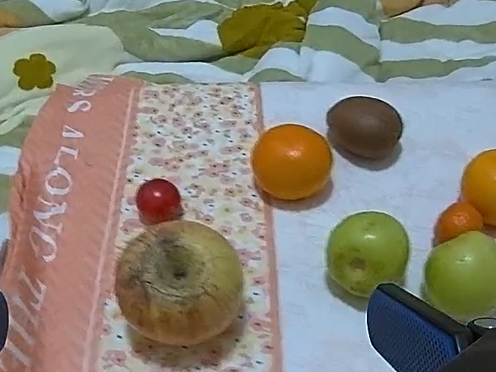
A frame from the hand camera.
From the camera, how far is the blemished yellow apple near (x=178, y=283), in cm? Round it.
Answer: 29
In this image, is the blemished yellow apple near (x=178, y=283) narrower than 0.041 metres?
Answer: no
